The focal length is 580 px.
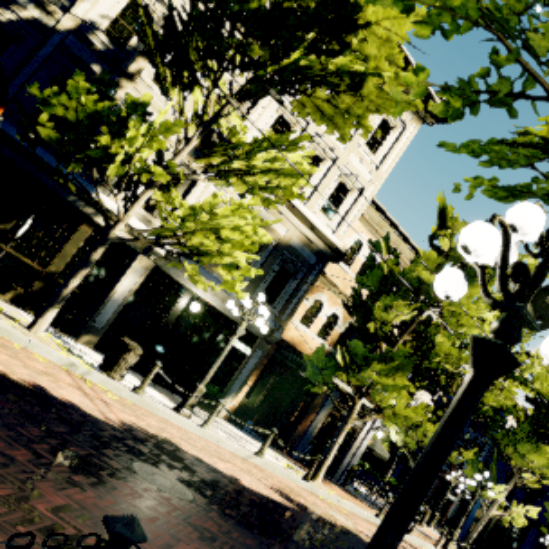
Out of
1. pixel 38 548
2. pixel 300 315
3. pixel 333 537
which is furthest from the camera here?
pixel 300 315

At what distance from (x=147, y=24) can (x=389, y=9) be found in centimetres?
518

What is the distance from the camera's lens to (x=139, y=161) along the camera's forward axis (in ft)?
41.4

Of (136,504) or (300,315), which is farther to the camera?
(300,315)

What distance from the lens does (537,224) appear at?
3203 mm

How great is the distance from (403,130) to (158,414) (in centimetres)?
1403

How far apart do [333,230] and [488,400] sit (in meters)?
8.67

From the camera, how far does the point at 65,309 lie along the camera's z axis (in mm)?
17468

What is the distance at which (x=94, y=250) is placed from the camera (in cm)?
1388

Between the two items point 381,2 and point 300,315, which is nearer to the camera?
point 381,2

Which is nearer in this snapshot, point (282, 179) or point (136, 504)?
point (136, 504)

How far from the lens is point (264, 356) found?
2090cm

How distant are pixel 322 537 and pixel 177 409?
5.48 meters

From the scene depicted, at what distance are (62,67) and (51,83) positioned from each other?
336 centimetres

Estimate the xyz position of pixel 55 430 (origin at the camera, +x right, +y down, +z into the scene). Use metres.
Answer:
(-2.63, 1.97, 7.63)

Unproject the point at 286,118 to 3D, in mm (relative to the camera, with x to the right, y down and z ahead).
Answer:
(554, -5007, 19493)

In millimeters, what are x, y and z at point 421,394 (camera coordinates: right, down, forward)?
(14662, 11929, 54676)

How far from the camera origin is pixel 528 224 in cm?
321

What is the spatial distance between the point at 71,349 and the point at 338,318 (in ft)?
34.2

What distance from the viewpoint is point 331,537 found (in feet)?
37.1

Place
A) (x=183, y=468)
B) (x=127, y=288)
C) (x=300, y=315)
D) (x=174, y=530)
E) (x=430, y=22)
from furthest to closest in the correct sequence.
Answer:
(x=300, y=315) → (x=127, y=288) → (x=183, y=468) → (x=174, y=530) → (x=430, y=22)

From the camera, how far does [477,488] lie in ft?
74.9

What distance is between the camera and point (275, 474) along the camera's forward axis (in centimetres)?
1577
